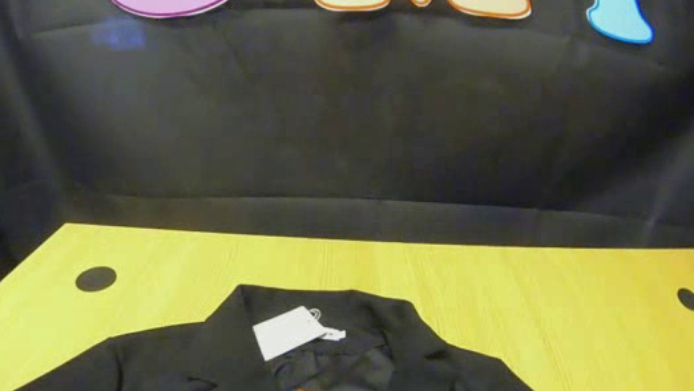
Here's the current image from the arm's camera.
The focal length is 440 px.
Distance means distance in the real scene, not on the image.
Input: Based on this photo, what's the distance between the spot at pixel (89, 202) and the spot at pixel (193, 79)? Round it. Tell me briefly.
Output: About 14 in apart.
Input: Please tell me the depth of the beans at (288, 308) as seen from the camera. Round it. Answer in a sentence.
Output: The camera can't see the beans from here.
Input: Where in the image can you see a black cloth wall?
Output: (341, 120)
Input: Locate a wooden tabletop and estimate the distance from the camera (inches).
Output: (525, 318), 18 in
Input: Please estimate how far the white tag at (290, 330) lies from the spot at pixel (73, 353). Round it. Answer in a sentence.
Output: I get 9 in.
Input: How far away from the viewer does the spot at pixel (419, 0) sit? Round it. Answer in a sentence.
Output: I'd estimate 25 in.
